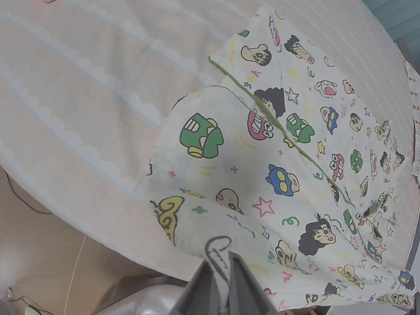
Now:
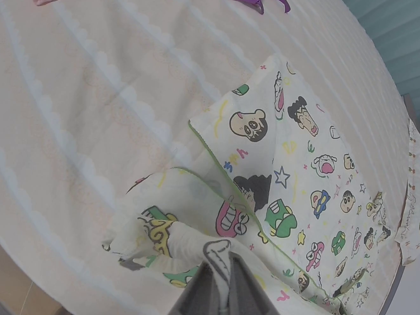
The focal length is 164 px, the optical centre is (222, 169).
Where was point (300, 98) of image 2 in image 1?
[293, 36]
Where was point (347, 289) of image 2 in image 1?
[375, 211]
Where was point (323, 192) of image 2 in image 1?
[331, 109]
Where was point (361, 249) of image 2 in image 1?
[380, 172]
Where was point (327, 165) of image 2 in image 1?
[329, 89]
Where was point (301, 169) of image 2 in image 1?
[306, 90]
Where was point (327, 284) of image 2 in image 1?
[356, 201]
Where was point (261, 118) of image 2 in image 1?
[265, 50]
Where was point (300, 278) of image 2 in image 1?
[330, 188]
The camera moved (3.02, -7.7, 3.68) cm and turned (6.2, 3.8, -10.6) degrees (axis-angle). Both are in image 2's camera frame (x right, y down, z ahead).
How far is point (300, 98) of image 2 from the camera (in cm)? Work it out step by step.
Same point in image 1: (293, 36)
Lens distortion: too large to triangulate
Depth by eye ≈ 22.2 cm
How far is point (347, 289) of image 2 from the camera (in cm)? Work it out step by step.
Same point in image 1: (375, 211)
Lens distortion: too large to triangulate
Depth by eye ≈ 25.1 cm
